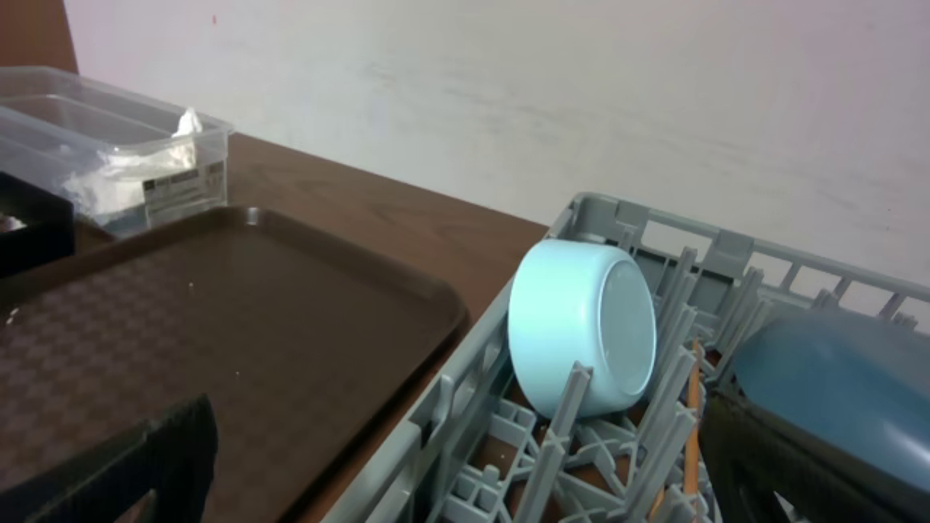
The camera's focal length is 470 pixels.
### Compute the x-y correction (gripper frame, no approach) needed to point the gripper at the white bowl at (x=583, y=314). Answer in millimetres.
Move 66 mm to the right and 64 mm down.

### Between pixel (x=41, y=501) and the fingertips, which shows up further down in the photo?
Pixel (x=41, y=501) is further down in the photo.

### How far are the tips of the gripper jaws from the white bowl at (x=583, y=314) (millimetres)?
It's 177 mm.

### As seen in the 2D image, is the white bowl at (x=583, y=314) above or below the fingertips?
In the 2D image, the white bowl at (x=583, y=314) is above the fingertips.

